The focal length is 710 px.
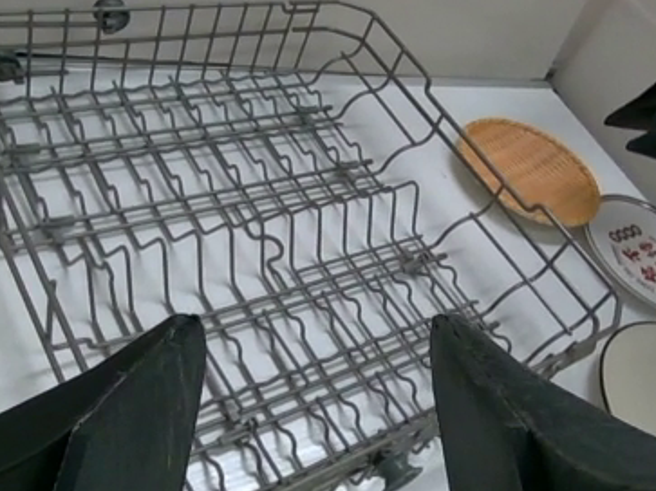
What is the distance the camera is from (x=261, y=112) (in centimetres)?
73.7

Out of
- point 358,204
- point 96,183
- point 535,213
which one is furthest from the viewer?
point 535,213

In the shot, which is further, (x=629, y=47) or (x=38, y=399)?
(x=629, y=47)

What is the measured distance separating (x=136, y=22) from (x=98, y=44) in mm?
55

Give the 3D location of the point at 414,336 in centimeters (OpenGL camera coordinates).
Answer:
(7.5, -7.8, -60.7)

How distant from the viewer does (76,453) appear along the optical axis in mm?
81

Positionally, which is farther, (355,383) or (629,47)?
(629,47)

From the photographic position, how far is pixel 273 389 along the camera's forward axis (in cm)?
52.9

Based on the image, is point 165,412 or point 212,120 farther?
point 212,120

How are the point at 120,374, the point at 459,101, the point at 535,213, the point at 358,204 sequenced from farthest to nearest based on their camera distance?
the point at 459,101, the point at 535,213, the point at 358,204, the point at 120,374

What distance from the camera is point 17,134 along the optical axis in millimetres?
605

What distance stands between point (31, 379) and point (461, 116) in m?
0.594

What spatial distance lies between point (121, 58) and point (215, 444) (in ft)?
1.325

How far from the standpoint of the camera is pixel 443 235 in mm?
702

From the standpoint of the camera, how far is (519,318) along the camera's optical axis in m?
0.663

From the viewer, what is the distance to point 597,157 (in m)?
0.924

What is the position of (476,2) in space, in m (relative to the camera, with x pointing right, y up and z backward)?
(0.186, 0.304, -0.880)

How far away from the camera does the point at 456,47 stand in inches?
36.50

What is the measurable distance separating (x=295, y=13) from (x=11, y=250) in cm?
40.1

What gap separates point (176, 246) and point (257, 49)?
280mm

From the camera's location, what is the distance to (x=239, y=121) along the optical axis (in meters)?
0.715

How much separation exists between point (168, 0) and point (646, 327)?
0.574 m

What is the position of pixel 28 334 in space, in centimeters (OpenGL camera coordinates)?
(-20.8, -6.2, -49.4)
